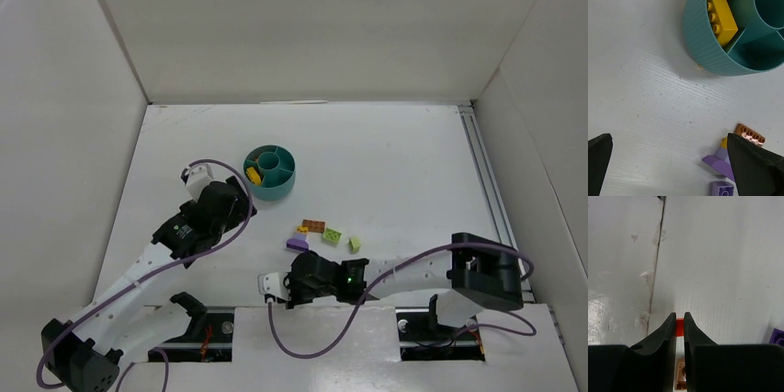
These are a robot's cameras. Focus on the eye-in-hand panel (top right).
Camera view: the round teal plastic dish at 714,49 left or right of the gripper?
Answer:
Right
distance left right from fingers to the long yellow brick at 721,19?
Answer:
Right by 5.7 cm
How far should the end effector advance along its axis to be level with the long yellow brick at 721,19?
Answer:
13.4 cm
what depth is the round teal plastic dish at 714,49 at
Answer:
22.8 cm
